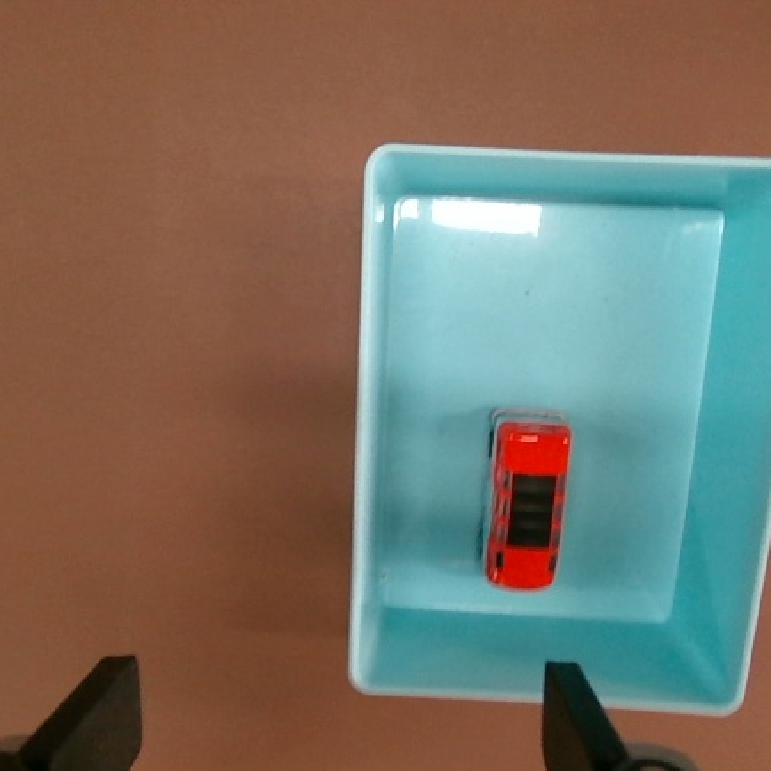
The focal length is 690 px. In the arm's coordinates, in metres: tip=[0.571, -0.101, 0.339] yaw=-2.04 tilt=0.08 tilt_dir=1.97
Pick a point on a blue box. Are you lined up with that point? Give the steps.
Blue box: pixel (745, 446)
Where the gripper would land: (398, 430)
Error right in the picture: about 0.215 m
Error up in the picture: about 0.000 m
Picture right, in the arm's axes = (cos(yaw), sin(yaw)) = (cos(-2.04), sin(-2.04)) = (-0.452, -0.892)
Picture up, in the arm's axes = (-sin(yaw), cos(yaw)) = (0.892, -0.452)
Move = error right * picture right + error up * picture up = 0.215 * (-0.452, -0.892) + 0.000 * (0.892, -0.452) = (-0.097, -0.192) m
Goal = tip + move = (0.571, -0.101) + (-0.097, -0.192) = (0.474, -0.293) m
Length of the move = sqrt((-0.097)^2 + (-0.192)^2) = 0.215 m
Lined up (within 0.02 m)? 0.215 >= 0.02, so no
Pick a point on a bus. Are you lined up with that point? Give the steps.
Bus: pixel (530, 507)
Where the gripper would land: (398, 430)
Error right in the picture: about 0.087 m
Error up in the picture: about -0.040 m
Picture right, in the arm's axes = (cos(yaw), sin(yaw)) = (cos(-2.04), sin(-2.04)) = (-0.452, -0.892)
Picture up, in the arm's axes = (-sin(yaw), cos(yaw)) = (0.892, -0.452)
Move = error right * picture right + error up * picture up = 0.087 * (-0.452, -0.892) + (-0.040) * (0.892, -0.452) = (-0.075, -0.060) m
Goal = tip + move = (0.571, -0.101) + (-0.075, -0.060) = (0.496, -0.161) m
Length of the move = sqrt((-0.075)^2 + (-0.060)^2) = 0.096 m
Lined up (within 0.02 m)? 0.096 >= 0.02, so no
